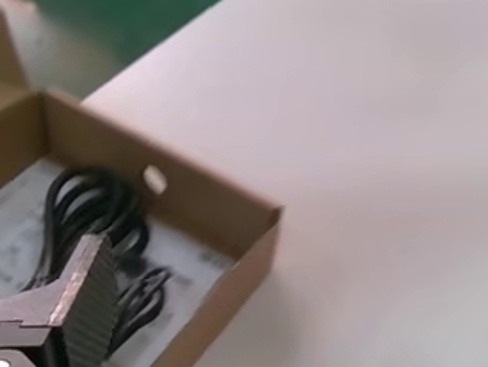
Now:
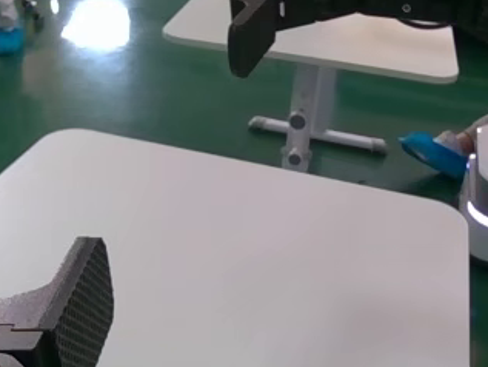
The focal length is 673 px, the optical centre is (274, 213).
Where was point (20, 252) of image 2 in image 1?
[288, 71]
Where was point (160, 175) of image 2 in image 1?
[454, 7]
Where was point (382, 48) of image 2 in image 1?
out of view
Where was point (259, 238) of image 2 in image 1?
out of view
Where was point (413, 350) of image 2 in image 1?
out of view
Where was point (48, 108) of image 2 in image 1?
out of view
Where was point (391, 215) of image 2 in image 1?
out of view
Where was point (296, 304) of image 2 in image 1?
out of view
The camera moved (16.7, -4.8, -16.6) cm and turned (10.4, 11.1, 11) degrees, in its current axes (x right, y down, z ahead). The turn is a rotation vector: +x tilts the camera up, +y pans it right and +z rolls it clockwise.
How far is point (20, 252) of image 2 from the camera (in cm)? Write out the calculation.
Match in image 1: (288, 71)
Lens distortion: small
Corrected for the turn = (288, 71) rotated by (-10.4, -11.1, -11) degrees = (142, 206)
Disparity in x = 142 - 20 = 122 px
Pixels from centre = 142 - 274 = -132 px
Depth = (focal length * move right - pixels from centre * move ahead) / disparity = (673 * 16.7 - (-132) * (-16.6)) / 122 = (11239.1 - 2191.2) / 122 = 9047.9 / 122 = 74.2 cm
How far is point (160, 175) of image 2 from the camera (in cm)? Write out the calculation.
Match in image 1: (454, 7)
Lens distortion: small
Corrected for the turn = (454, 7) rotated by (-10.4, -11.1, -11) degrees = (288, 122)
Disparity in x = 288 - 160 = 128 px
Pixels from centre = 288 - 274 = 14 px
Depth = (focal length * move right - pixels from centre * move ahead) / disparity = (673 * 16.7 - 14 * (-16.6)) / 128 = (11239.1 - (-232.4)) / 128 = 11471.5 / 128 = 89.6 cm
